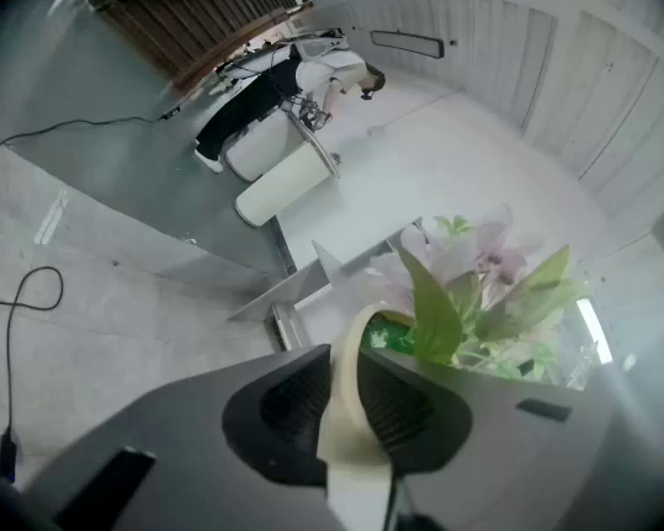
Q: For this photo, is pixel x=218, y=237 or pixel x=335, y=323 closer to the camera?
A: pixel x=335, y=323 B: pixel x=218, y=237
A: B
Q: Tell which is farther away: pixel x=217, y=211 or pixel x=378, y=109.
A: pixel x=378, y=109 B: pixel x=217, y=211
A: A
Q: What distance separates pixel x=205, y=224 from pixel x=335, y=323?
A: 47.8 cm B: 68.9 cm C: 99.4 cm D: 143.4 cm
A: C
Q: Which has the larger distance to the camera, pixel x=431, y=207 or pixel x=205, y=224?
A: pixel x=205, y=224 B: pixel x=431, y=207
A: B
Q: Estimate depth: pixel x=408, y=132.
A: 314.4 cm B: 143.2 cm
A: B
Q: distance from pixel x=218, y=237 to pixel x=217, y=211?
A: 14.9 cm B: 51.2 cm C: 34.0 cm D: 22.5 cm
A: D
